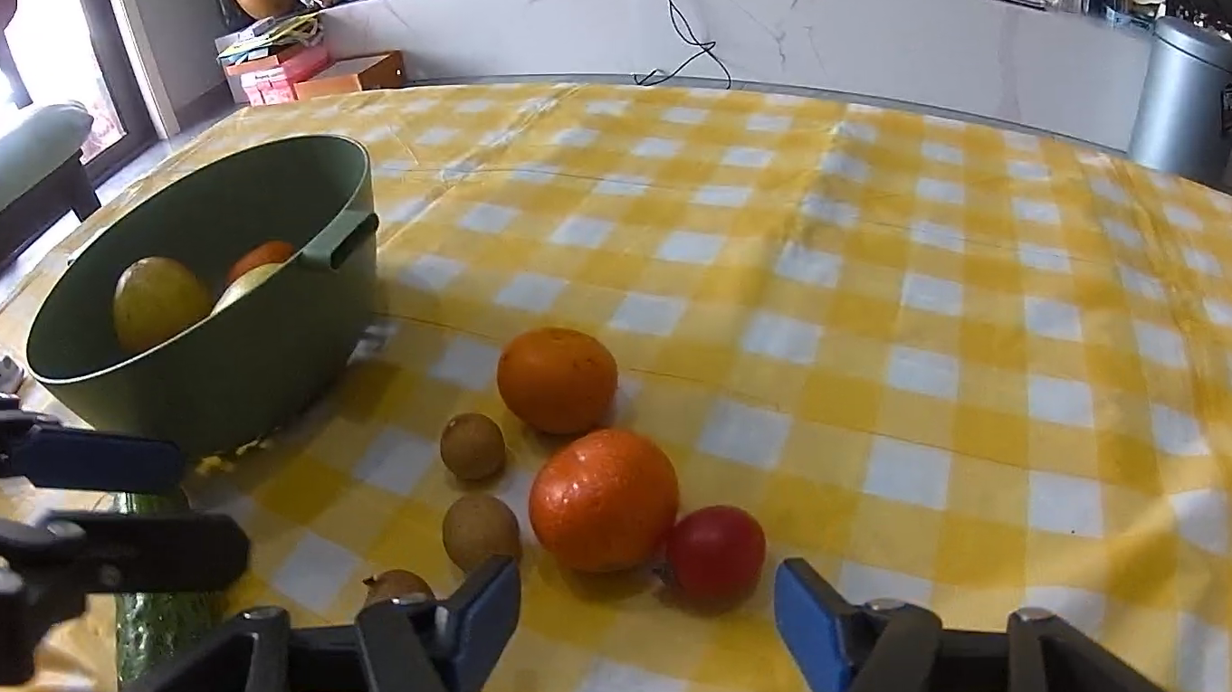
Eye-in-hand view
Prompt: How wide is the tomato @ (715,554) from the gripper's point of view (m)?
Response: 0.030 m

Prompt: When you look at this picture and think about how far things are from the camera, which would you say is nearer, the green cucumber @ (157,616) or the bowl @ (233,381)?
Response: The green cucumber

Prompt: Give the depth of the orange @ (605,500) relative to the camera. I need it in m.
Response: 0.192 m

